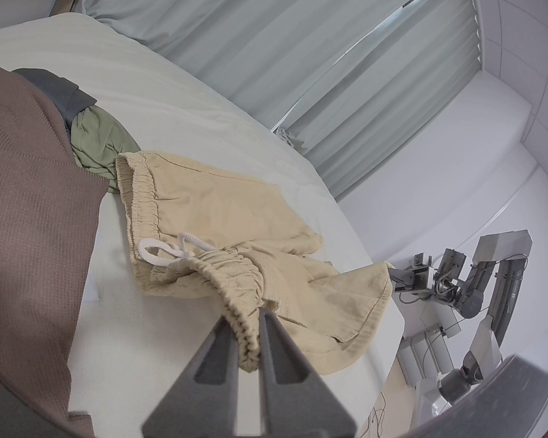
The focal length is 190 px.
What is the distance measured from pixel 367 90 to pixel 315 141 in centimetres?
59.2

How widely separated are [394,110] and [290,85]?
3.560 ft

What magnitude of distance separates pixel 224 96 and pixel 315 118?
2.291 ft

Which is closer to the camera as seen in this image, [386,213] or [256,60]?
[256,60]

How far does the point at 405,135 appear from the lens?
5.886 ft

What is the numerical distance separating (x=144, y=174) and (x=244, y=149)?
478mm

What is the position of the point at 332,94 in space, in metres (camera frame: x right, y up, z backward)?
(0.458, 0.902, -1.253)

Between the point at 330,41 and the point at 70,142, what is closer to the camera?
the point at 70,142

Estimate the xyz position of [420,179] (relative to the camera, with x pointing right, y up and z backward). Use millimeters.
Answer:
(1596, 403, -1832)

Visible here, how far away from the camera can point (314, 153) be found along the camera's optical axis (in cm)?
169.1

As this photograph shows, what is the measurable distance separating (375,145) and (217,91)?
158.3 cm

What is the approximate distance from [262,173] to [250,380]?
0.536 m

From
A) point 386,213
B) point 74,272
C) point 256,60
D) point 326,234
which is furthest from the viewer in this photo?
point 386,213

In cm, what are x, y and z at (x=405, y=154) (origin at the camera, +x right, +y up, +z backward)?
(149.6, 69.8, -191.0)

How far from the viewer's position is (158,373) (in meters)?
0.125

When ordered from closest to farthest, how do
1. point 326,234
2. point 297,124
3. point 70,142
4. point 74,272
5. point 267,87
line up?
point 74,272
point 70,142
point 326,234
point 267,87
point 297,124

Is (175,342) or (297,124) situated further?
(297,124)

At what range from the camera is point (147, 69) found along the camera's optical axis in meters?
0.454

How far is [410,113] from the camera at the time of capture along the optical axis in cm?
156.3

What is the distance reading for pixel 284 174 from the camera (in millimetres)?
795

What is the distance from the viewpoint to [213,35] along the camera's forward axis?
2.370 ft

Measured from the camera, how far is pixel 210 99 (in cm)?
75.6

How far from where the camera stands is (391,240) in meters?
2.015
